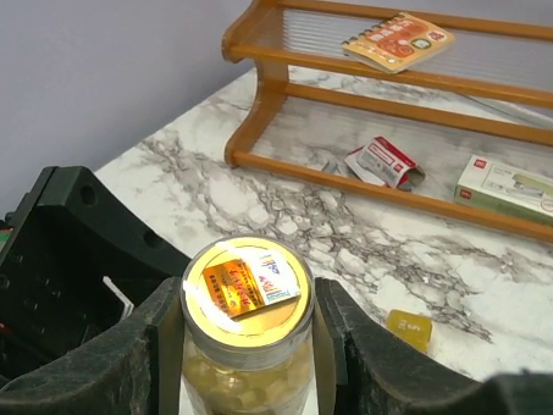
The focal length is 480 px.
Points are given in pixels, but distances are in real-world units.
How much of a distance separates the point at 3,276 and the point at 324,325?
0.108m

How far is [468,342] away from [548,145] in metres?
0.314

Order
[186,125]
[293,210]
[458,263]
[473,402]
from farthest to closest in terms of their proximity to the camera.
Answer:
1. [186,125]
2. [293,210]
3. [458,263]
4. [473,402]

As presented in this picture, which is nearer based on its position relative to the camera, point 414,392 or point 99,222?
point 414,392

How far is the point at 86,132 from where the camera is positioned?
70.1cm

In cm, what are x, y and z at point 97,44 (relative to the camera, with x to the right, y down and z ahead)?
(-24.3, -22.0, 65.4)

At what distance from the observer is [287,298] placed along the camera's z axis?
0.450ft

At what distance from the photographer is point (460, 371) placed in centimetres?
44.6

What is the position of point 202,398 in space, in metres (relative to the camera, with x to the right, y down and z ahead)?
(-0.026, 0.066, 0.162)

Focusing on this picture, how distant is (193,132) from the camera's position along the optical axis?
73.4 centimetres

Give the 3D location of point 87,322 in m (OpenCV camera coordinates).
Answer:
(-0.076, 0.046, 0.190)

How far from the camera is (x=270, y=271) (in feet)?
0.467

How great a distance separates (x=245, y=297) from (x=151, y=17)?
2.154 feet

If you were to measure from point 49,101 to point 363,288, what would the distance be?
1.556 feet

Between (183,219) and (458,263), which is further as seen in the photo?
(183,219)

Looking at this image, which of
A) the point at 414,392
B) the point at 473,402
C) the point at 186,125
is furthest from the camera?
the point at 186,125

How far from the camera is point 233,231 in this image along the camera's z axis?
59.1 centimetres

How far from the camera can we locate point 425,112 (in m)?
0.680

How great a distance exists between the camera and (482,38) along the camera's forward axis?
548 mm

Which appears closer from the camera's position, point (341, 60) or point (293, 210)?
point (341, 60)

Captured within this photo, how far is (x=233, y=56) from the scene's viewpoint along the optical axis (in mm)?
578

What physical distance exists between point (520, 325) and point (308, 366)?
39.1 cm

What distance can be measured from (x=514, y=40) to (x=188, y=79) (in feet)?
1.588
